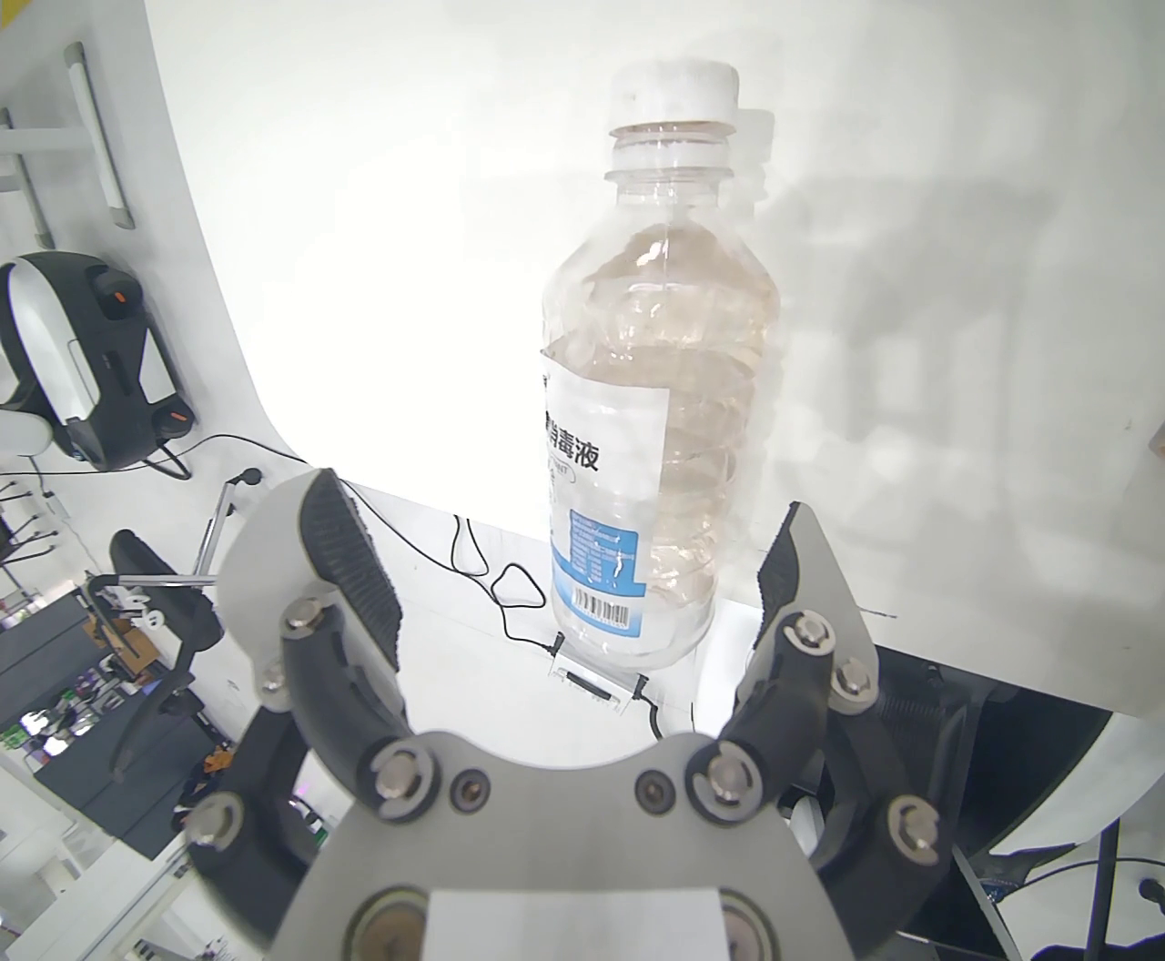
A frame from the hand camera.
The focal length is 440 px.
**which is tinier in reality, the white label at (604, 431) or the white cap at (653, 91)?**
the white cap

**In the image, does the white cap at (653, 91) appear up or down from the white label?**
up

